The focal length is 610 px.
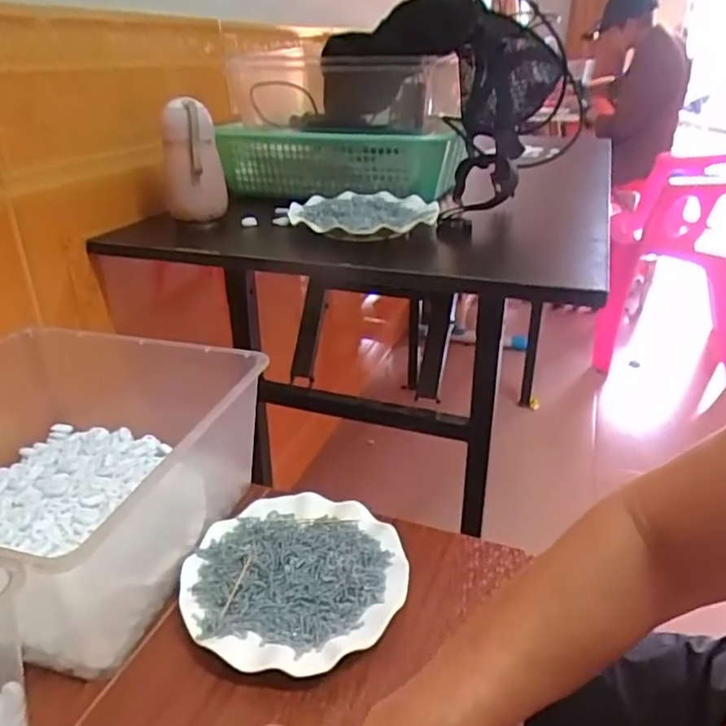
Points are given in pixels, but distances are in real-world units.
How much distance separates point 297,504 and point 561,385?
1.479m

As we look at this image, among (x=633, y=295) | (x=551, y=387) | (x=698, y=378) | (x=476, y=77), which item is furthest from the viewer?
(x=633, y=295)

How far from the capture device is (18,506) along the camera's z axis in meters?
0.579

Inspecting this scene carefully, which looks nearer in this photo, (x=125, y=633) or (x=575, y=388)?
(x=125, y=633)

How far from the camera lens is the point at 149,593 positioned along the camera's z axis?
1.593 feet

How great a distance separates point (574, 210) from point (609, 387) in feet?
2.165

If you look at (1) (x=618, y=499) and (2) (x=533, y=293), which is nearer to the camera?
(1) (x=618, y=499)

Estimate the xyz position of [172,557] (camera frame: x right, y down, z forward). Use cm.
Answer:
(-16.3, 16.8, 52.2)

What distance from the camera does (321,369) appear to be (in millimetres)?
2184

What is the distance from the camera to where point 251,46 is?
1110mm

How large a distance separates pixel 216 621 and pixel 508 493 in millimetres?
1538

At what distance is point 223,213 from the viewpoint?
2.683 feet

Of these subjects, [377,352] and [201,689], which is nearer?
[201,689]

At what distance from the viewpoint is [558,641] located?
326 millimetres

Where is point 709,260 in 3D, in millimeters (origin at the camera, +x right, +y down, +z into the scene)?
(1098, -326, 1923)

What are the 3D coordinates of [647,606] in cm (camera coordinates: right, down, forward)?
(15.5, 13.2, 33.0)

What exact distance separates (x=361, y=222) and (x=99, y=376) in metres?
0.347

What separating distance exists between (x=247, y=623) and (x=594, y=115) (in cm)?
261.0

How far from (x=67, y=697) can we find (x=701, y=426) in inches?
74.60

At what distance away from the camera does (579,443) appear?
6.252ft

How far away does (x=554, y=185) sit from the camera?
143.3cm

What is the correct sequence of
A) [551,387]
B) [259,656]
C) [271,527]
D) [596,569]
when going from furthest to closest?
1. [551,387]
2. [271,527]
3. [259,656]
4. [596,569]

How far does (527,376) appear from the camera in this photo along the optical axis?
1.802 metres
